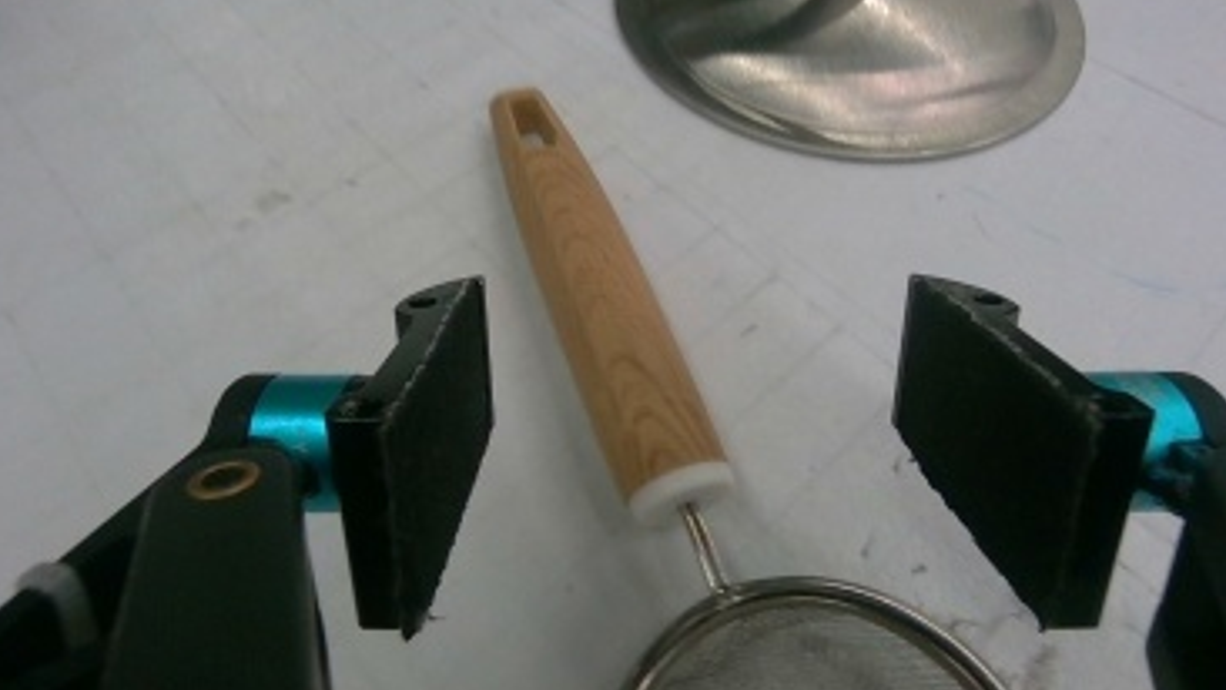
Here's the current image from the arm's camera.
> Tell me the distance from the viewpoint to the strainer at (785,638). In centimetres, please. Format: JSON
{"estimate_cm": 12.9}
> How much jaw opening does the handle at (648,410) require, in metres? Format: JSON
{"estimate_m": 0.021}
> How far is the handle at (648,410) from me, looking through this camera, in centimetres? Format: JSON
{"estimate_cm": 13.7}
